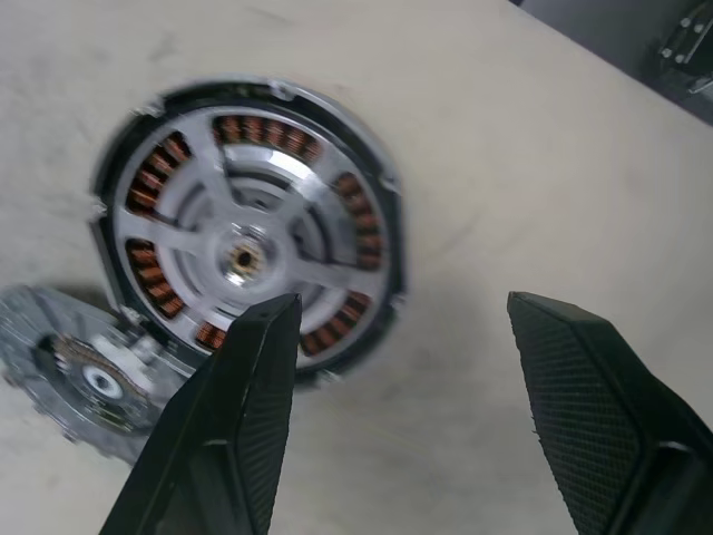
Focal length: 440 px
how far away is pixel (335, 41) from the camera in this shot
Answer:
About 4.7 in.
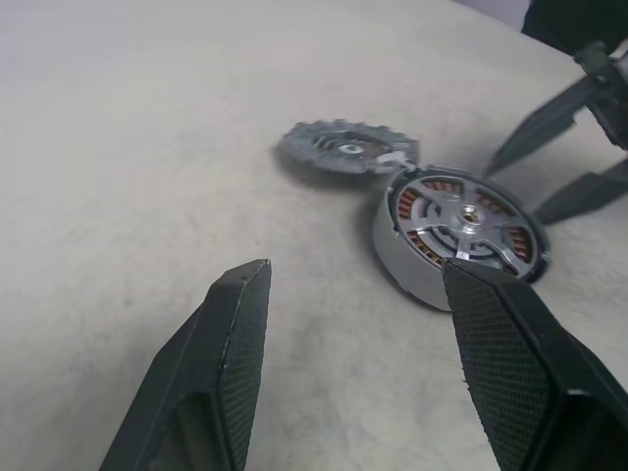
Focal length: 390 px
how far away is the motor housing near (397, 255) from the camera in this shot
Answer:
About 7.5 in.
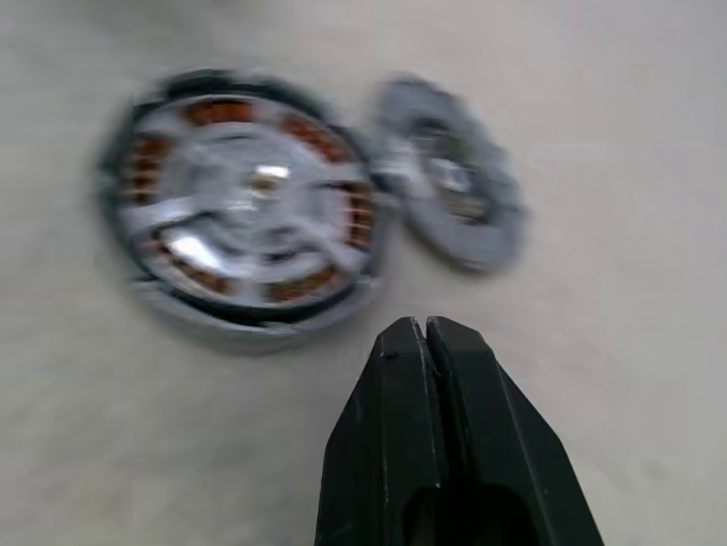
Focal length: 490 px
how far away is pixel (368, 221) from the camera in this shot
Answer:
About 6.7 in.
